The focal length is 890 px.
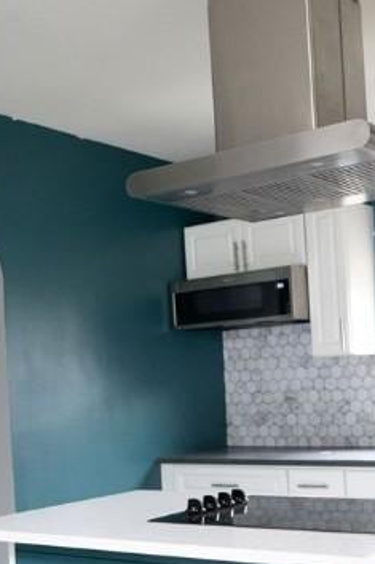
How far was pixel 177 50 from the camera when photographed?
3502mm

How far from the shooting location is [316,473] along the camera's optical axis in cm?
416

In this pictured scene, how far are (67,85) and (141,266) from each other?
133 centimetres

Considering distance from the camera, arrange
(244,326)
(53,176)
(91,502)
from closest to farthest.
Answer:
1. (91,502)
2. (53,176)
3. (244,326)

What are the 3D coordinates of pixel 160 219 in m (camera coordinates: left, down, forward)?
(0.15, -0.35, 5.13)

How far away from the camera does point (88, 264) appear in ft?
14.9

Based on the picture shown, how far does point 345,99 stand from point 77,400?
2228 millimetres

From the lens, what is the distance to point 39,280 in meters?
4.24

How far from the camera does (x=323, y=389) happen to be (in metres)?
5.00

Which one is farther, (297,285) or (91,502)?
(297,285)

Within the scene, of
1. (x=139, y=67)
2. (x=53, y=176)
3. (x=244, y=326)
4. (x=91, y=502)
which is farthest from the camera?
(x=244, y=326)

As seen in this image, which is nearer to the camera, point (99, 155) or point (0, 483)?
point (0, 483)

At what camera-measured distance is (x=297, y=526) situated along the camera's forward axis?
235 cm

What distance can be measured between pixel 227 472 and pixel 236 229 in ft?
4.53

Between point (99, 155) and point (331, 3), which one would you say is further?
point (99, 155)

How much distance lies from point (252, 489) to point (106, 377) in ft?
3.10

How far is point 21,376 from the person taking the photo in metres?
4.09

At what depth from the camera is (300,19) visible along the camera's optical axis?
8.54 feet

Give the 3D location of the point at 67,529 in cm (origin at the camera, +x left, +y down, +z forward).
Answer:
(35, 71, 252)

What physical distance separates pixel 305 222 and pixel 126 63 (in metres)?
1.49

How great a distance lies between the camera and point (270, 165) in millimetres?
2515

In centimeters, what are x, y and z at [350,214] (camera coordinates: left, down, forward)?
(-85, -35, 468)

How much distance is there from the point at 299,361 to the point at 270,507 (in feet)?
7.90
